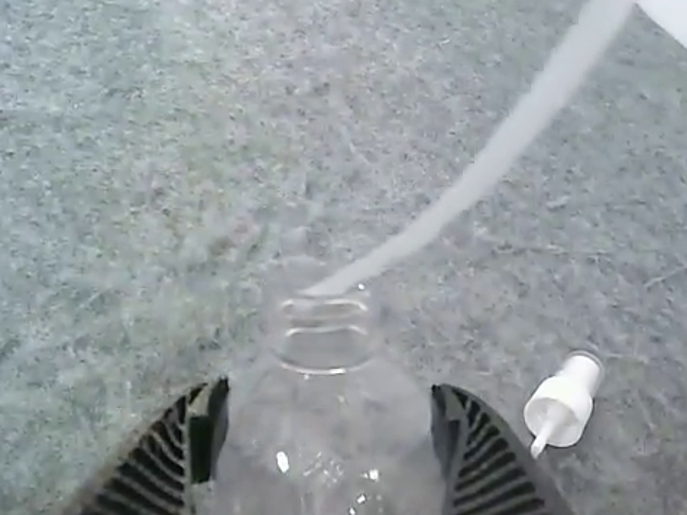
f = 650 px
- Let me know the depth of the thin white tube at column 506, row 135. Give it in centimeters. Roughly is fine. Digits only.
= 34
- Say the depth of pixel column 650, row 495. Give it in centimeters. Roughly is fine. Digits only.
= 25
- is pixel column 661, row 437 closer than 60 centimetres to the camera
(Y/N)
= Y.
- Where along the depth axis is pixel column 193, row 187, counting from the camera? Give it in centimeters. Roughly is fine. Digits only.
= 29
- Depth of pixel column 634, row 373 from the viewer? Give it in centimeters. Roughly is fine. Digits only.
= 27
- how far away is the thin white tube at column 506, row 135 from pixel column 81, row 73
Give it in centimeters. Roughly is fine. Digits only.
= 21
- If I'm looking through this camera, how far away is pixel column 378, row 470? Give it in centimeters. Roughly is fine. Digits only.
= 22
- Pixel column 343, row 84 — depth? Give it in centimeters. Roughly is fine. Digits only.
= 34
